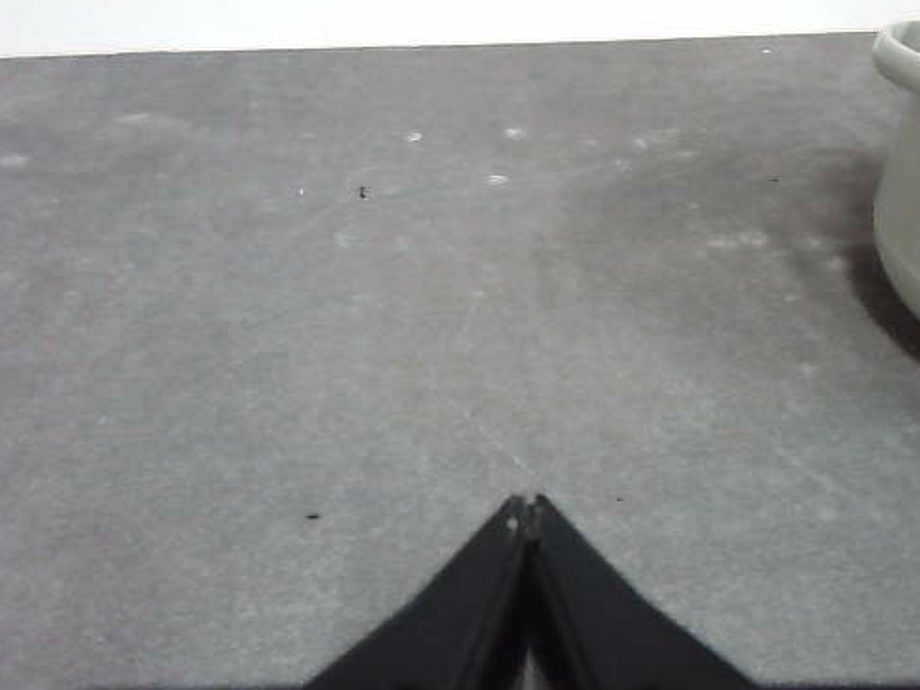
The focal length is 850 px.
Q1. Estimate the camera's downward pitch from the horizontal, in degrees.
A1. ~35°

